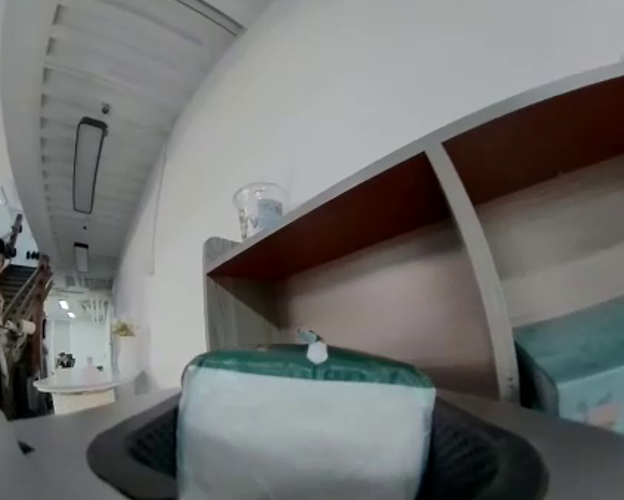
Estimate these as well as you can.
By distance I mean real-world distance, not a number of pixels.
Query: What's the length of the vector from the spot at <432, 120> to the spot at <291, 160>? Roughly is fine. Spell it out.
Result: twenty-seven centimetres
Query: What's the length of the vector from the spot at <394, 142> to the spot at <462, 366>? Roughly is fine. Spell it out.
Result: thirty centimetres
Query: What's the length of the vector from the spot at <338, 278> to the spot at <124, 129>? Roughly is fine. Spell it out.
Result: two hundred twenty-nine centimetres
